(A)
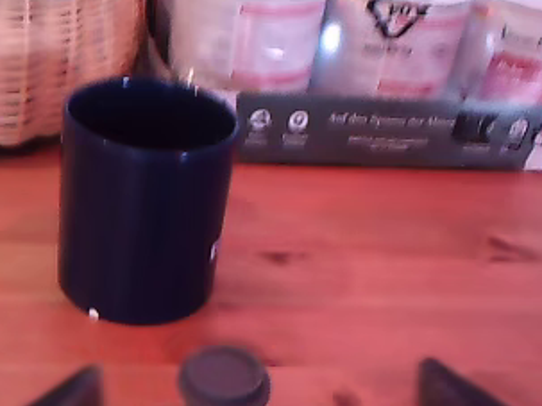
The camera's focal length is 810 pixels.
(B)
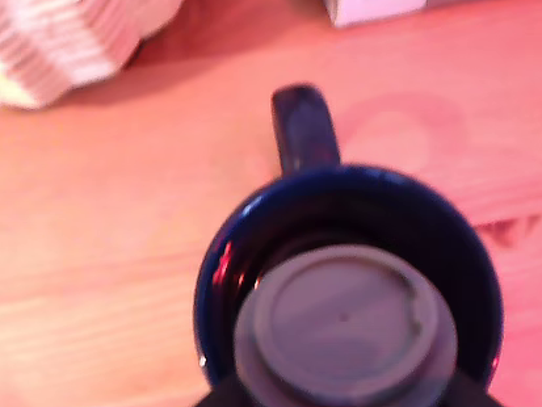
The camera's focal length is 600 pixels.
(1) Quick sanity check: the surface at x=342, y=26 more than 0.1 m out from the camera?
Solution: yes
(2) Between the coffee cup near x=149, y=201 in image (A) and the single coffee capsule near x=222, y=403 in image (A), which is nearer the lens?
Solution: The single coffee capsule, by the look of it.
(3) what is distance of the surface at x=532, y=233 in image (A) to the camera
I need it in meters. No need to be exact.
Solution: The camera is 0.53 m from the surface at x=532, y=233 in image (A).
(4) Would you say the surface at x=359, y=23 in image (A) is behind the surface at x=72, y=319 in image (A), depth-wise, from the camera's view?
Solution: yes
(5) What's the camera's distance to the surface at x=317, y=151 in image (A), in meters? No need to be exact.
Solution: 0.55 m or so.
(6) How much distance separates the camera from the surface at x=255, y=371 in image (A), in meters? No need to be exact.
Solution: It's roughly 0.32 m from the lens.
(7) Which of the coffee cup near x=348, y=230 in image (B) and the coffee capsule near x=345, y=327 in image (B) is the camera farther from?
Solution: The coffee cup sits farther back.
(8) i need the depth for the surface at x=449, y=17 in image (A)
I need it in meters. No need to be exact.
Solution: I'd estimate 0.53 m.
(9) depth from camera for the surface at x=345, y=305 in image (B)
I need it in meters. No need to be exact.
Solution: About 0.09 m.
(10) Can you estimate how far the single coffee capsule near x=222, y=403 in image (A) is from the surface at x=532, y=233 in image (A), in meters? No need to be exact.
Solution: Straight line: 0.30 m.
